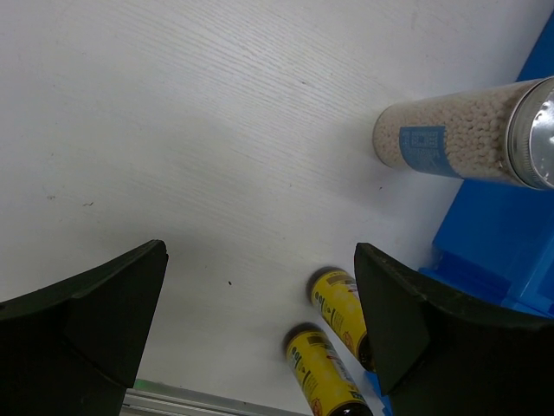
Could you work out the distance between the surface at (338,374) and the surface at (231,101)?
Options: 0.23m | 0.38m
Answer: 0.23m
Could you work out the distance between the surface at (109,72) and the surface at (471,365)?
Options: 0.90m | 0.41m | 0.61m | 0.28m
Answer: 0.28m
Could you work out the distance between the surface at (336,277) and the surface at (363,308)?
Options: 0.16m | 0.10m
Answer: 0.16m
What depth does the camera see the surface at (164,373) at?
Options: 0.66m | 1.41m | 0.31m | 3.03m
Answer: 0.31m
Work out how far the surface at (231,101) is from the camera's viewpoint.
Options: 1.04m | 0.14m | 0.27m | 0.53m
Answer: 0.27m
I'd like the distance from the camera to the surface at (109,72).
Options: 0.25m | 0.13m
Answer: 0.25m
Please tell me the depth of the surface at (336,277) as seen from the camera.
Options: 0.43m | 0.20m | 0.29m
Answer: 0.29m
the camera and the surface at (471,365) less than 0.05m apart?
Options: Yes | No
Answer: No
